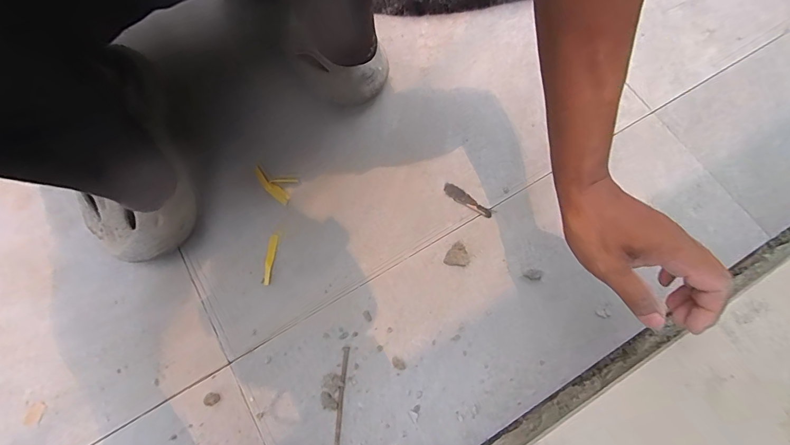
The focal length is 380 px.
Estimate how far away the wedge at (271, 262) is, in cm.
43.2
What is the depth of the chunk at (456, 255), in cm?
42.8
